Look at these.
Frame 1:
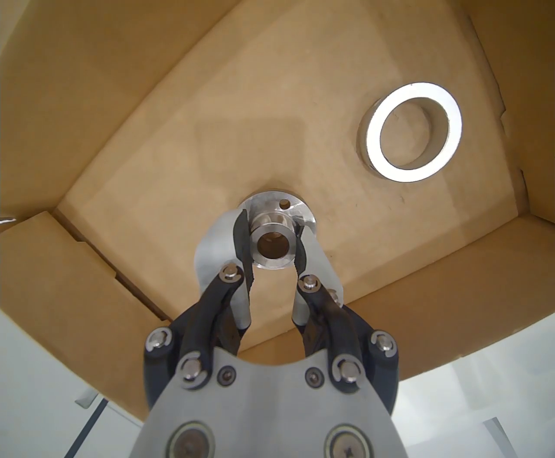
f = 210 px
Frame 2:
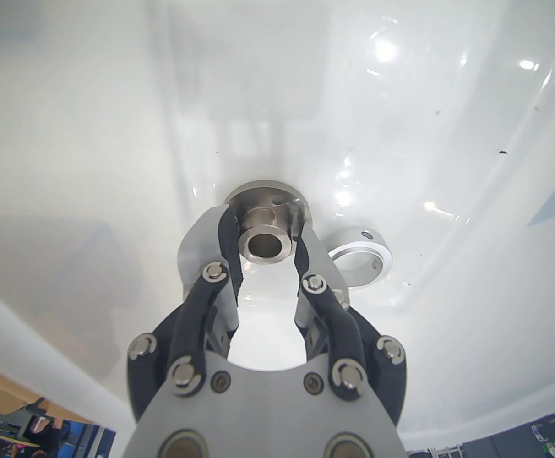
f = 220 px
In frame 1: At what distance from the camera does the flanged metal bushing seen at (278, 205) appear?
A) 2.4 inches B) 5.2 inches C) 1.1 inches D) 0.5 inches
B
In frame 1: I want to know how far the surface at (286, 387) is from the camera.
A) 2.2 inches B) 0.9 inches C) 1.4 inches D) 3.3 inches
A
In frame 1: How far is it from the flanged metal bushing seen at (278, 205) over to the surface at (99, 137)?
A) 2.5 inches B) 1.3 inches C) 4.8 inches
C
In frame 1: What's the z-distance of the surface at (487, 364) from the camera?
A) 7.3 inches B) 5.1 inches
A
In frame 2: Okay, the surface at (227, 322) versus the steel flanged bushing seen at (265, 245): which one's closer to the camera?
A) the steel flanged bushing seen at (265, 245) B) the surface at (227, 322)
B
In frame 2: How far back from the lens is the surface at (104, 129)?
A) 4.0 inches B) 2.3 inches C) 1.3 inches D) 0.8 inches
A
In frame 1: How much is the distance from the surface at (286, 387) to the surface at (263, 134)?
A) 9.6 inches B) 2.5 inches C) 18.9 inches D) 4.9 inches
D
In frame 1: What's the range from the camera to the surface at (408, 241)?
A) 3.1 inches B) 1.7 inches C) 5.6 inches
C
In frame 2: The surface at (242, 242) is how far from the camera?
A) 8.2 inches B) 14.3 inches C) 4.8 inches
C
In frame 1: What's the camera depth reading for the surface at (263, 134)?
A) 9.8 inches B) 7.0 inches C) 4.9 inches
C
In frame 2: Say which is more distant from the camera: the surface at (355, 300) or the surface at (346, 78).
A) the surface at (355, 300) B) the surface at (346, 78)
A
